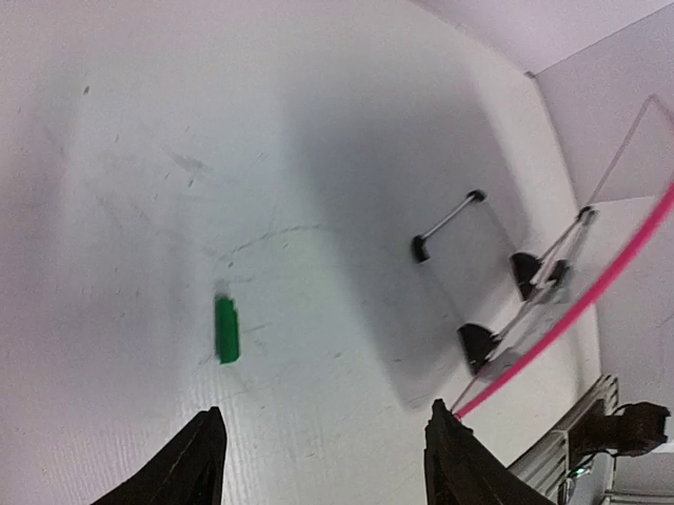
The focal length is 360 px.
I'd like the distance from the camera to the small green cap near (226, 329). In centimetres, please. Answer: 22.2 cm.
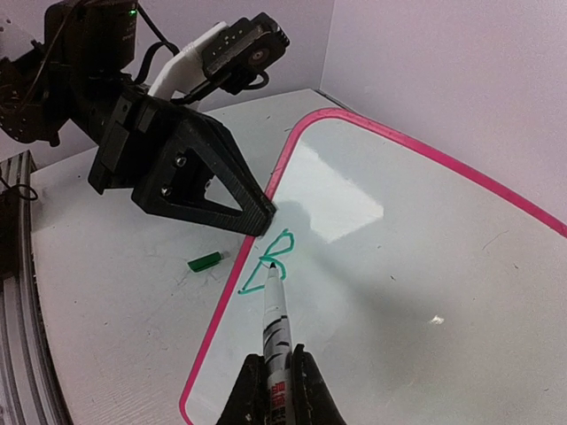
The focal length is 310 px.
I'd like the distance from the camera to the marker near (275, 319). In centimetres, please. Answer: 10.6 cm.
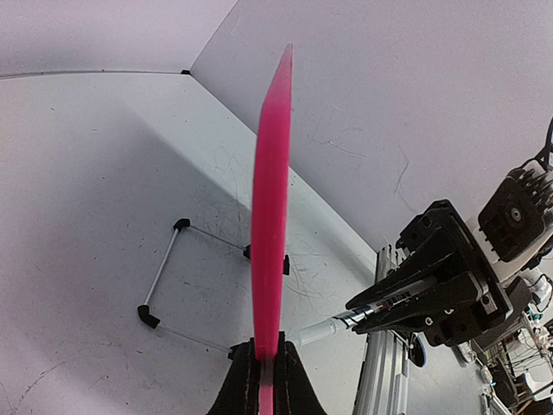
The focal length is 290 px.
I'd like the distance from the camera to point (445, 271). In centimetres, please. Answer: 17.2 cm.
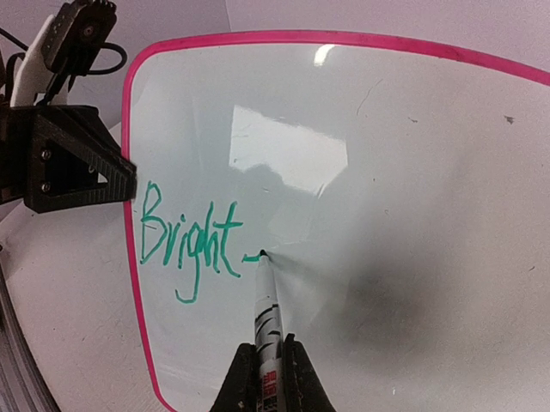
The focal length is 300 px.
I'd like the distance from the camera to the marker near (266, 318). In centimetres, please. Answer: 10.1 cm.
